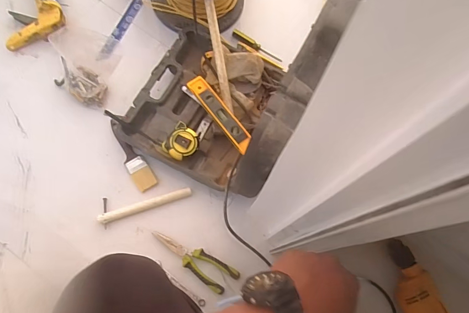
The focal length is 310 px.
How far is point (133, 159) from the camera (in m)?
0.68
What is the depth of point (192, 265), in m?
0.65
